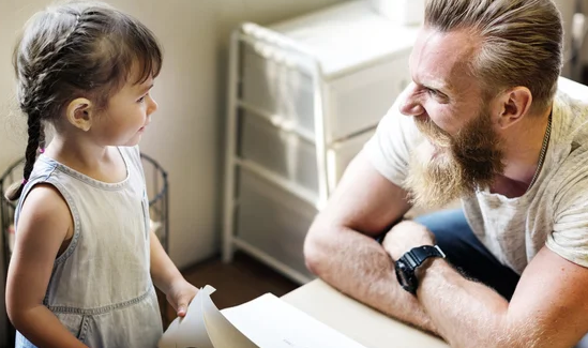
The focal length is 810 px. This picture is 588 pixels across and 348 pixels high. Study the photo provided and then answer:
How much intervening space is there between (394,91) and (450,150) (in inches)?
31.6

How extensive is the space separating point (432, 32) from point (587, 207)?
375mm

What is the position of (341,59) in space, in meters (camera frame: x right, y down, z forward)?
(0.12, -0.29, 2.08)

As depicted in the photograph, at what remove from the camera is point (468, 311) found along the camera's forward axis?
134 centimetres

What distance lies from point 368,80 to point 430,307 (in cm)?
87

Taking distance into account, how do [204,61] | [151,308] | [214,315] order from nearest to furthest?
[214,315] < [151,308] < [204,61]

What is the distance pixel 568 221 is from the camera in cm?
130

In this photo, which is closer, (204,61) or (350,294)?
(350,294)

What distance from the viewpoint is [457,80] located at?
1.32m

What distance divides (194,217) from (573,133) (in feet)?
4.43

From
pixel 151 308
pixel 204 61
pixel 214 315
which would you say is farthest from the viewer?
pixel 204 61

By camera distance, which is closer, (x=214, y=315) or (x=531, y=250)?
(x=214, y=315)

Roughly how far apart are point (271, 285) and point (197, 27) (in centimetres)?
80

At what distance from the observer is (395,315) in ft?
4.57

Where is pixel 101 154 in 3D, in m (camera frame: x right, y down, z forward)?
(-0.30, -0.03, 1.25)

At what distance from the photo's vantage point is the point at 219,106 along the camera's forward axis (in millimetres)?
2355

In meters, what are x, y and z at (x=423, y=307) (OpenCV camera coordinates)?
(0.22, 0.23, 1.38)

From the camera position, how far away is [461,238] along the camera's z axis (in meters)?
1.69

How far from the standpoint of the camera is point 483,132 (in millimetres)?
1378

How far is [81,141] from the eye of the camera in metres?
1.20

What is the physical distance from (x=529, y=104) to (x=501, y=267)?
17.2 inches

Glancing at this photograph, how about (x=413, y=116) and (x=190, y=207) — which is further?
(x=190, y=207)

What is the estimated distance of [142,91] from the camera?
1.19 m
